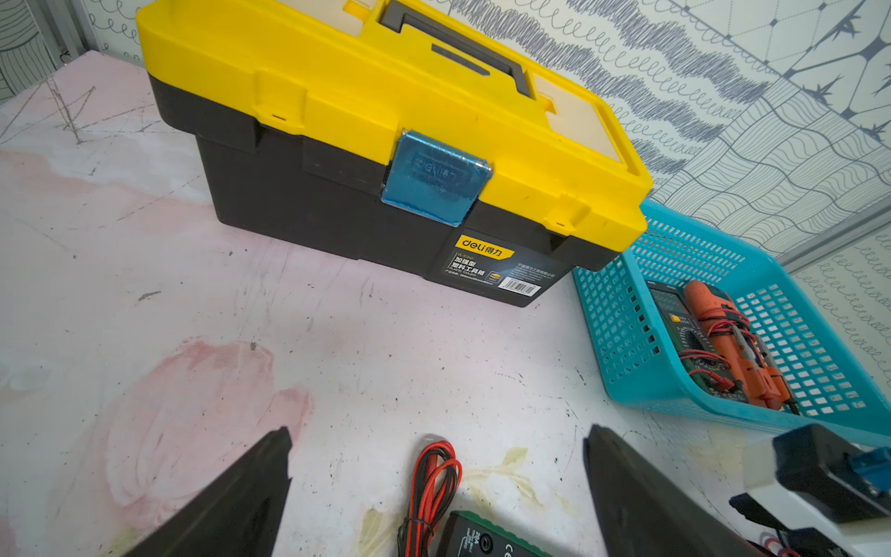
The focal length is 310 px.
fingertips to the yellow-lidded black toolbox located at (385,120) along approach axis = 5.9 in.
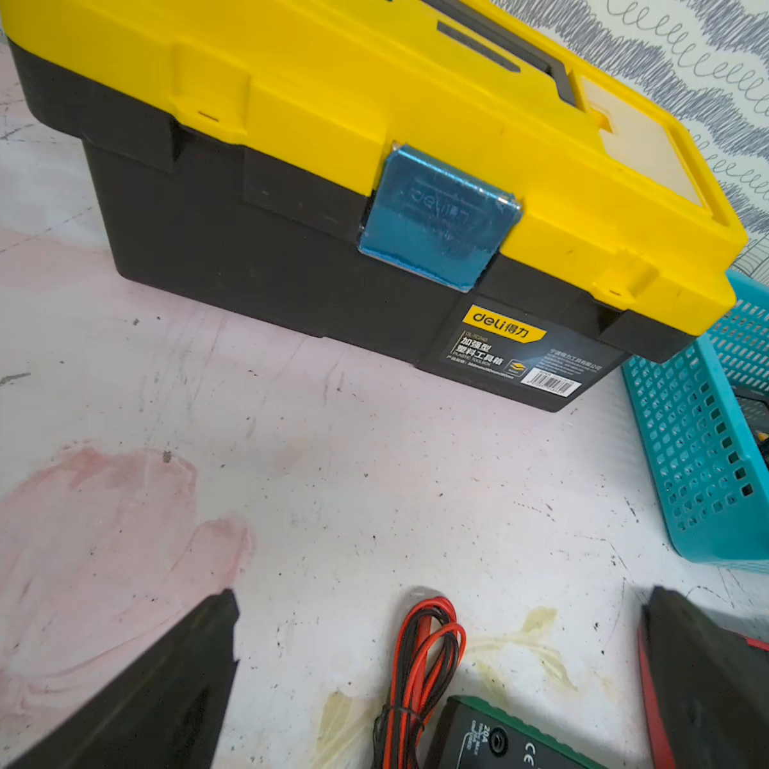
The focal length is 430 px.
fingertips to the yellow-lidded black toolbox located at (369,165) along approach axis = 5.7 in.
